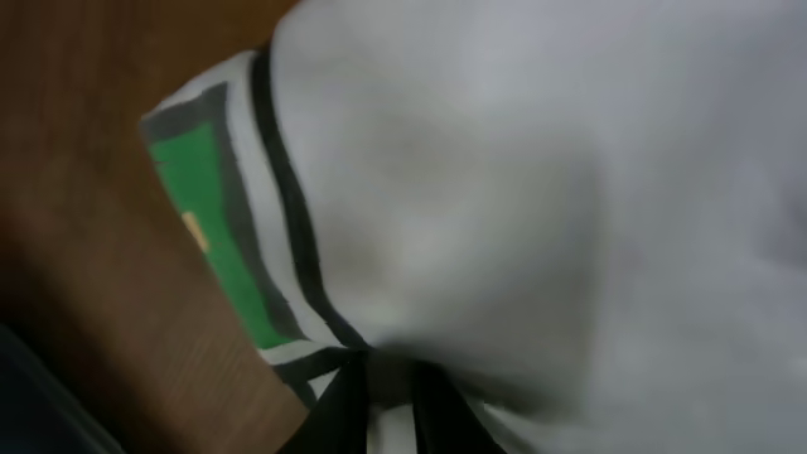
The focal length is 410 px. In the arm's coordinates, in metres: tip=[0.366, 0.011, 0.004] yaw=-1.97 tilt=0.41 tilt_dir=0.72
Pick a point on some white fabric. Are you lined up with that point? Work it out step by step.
White fabric: at (506, 189)
Where the gripper would land: (409, 359)
Error right in the image ~ 0.019 m
Error up in the image ~ 0.042 m
Image right, in the arm's axes = (cos(yaw), sin(yaw)) = (cos(-1.97), sin(-1.97)) = (-0.389, -0.921)
Image up, in the arm's axes = (-sin(yaw), cos(yaw)) = (0.921, -0.389)
Move = error right * image right + error up * image up = 0.019 * (-0.389, -0.921) + 0.042 * (0.921, -0.389) = (0.031, -0.034) m
Target = tip + move = (0.366, 0.011) + (0.031, -0.034) = (0.397, -0.023) m
Distance to move = sqrt(0.031**2 + (-0.034)**2) = 0.046 m
Lined up (within 0.02 m)? 0.046 >= 0.02, so no
